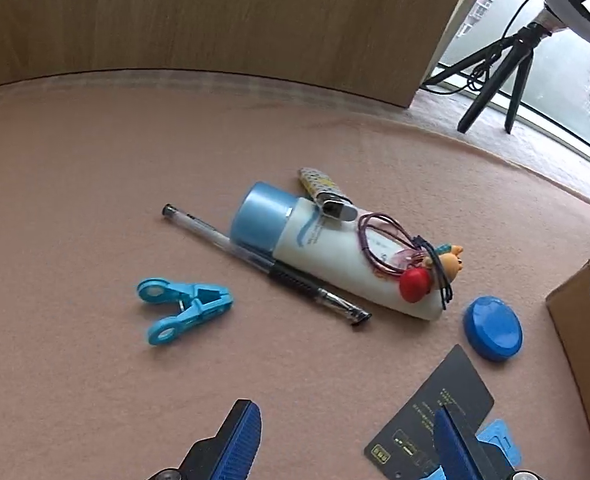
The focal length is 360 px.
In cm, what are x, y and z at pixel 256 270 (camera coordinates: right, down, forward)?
(-2.3, 1.8, 21.9)

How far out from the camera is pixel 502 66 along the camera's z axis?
1.245 feet

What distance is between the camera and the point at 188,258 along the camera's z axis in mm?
214

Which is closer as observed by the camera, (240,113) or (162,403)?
(162,403)

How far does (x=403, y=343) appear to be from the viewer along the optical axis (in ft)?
0.687

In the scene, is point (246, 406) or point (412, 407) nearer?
point (246, 406)

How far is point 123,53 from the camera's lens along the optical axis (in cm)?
32.8

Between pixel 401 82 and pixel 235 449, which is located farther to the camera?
pixel 401 82

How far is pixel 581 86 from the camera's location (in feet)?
1.649

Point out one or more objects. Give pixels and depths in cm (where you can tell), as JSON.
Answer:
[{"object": "white bottle", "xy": [340, 249], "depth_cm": 21.0}, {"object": "tripod", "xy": [522, 46], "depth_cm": 36.1}, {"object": "black card", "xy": [425, 423]}, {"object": "pen", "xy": [266, 267], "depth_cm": 21.5}, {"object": "blue round lid", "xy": [493, 328], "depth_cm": 21.8}, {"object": "blue clip", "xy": [184, 311], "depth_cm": 18.3}]

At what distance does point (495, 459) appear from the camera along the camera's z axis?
6.8 centimetres

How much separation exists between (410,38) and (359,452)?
40.2 centimetres

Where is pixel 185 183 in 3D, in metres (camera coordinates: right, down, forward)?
(-0.079, -0.042, 0.251)

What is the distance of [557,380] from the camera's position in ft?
0.718

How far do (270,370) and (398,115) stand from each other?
13.12 inches

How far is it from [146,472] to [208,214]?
15.9 cm

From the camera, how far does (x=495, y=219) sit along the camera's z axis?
319mm

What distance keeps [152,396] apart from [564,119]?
809 millimetres
